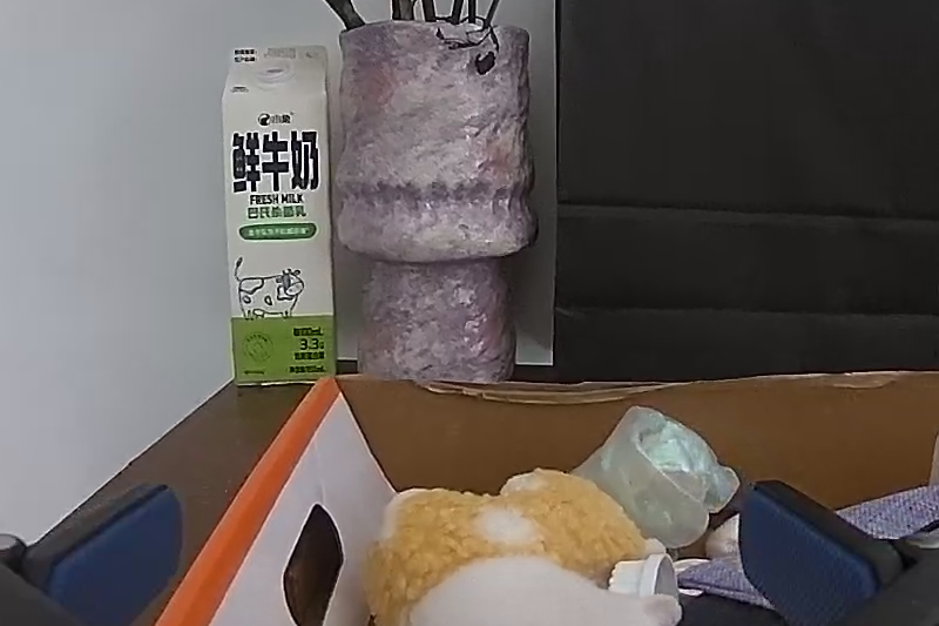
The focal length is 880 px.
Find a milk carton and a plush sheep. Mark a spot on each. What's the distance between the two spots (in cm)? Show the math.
Milk carton: pixel (279, 216), depth: about 58.0 cm
Plush sheep: pixel (529, 604), depth: about 23.1 cm
Difference across the image: about 19.1 cm
Depth difference = 58.0 - 23.1 = 34.9 cm
Distance = sqrt(difference across the image^2 + depth difference^2) = sqrt(19.1^2 + 34.9^2) = 39.8 cm
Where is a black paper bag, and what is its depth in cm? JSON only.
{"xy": [752, 122], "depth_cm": 51.9}
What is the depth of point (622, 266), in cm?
53.9
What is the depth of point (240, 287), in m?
0.585
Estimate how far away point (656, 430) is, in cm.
34.0
